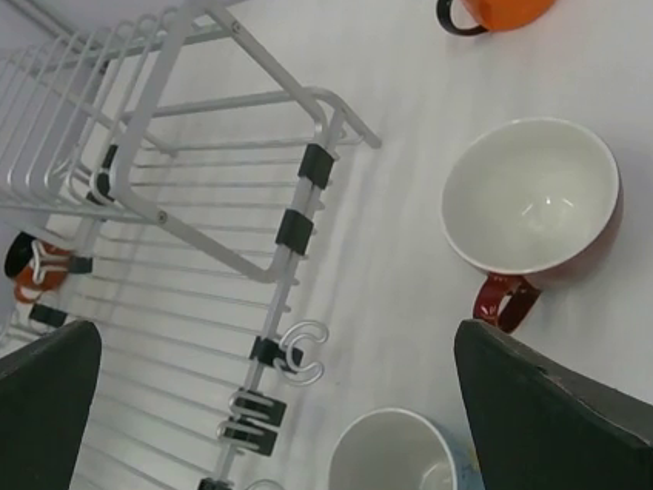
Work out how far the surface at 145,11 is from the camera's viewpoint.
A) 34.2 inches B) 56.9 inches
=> A
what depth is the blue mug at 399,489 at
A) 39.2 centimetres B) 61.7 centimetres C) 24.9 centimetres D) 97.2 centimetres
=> A
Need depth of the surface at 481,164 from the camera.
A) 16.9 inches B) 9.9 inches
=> A
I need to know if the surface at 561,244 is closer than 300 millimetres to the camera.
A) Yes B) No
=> B
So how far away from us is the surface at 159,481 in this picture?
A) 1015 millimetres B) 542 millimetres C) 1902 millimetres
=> B
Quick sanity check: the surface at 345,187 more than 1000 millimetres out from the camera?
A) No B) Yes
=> A
